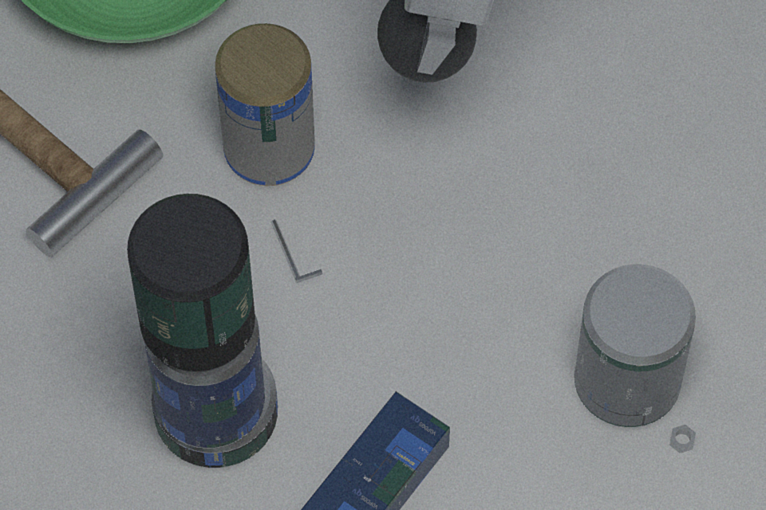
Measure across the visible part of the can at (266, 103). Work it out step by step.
Real span ≈ 6.4 cm
Opposite edges: (218, 106), (312, 102)
Span in pixels = sqrt((312 - 218)^2 + (106 - 102)^2) = 94 px
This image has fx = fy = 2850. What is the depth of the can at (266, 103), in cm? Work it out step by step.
Depth = focal length * real span / span in pixels = 2850 * 6.4 / 94 = 194.0 cm
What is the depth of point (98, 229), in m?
2.024
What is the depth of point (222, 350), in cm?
179.1
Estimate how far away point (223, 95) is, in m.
1.949
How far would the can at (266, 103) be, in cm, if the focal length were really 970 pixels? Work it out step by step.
Depth = focal length * real span / span in pixels = 970 * 6.4 / 94 = 66.0 cm
